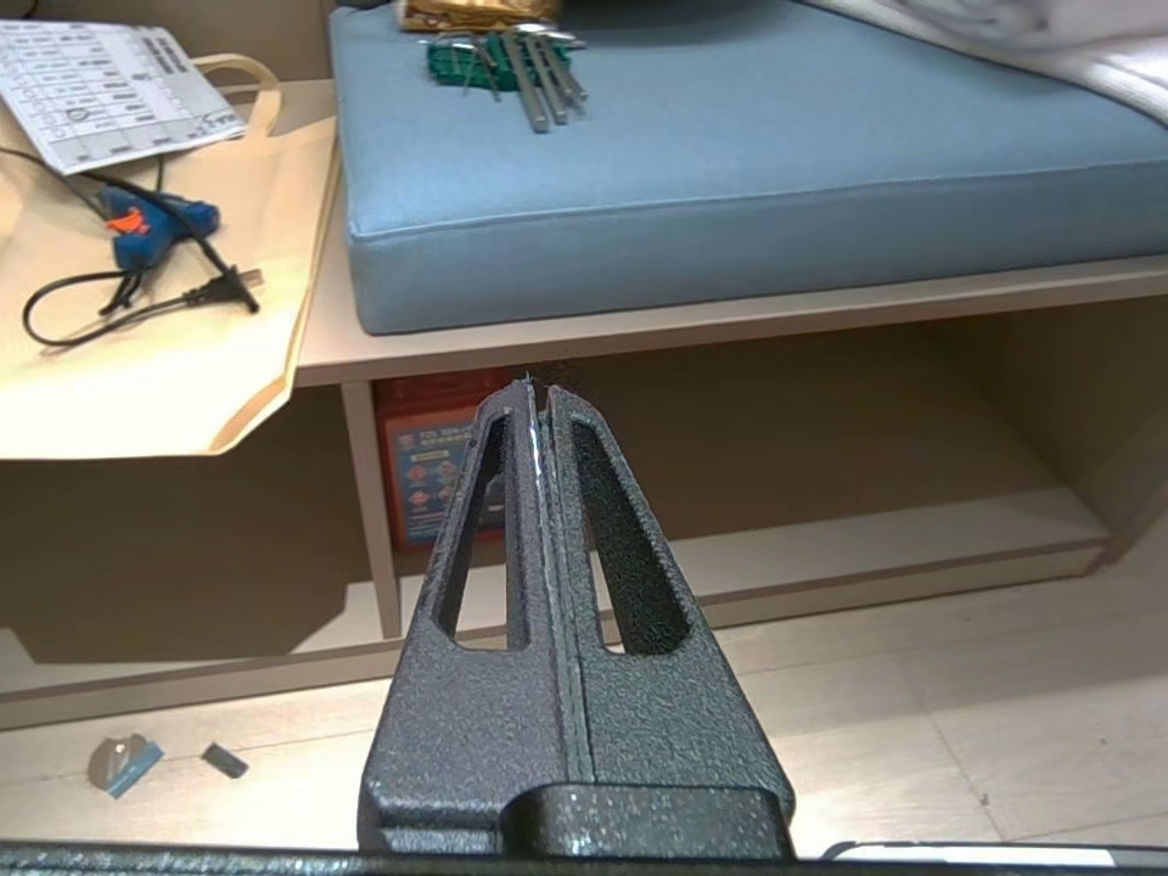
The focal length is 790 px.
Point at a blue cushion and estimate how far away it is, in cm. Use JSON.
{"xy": [802, 153], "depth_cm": 53.3}
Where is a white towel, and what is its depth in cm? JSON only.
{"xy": [1149, 50], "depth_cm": 58.5}
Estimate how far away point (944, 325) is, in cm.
105.7
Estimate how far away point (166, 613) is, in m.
0.798
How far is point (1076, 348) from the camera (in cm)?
86.5
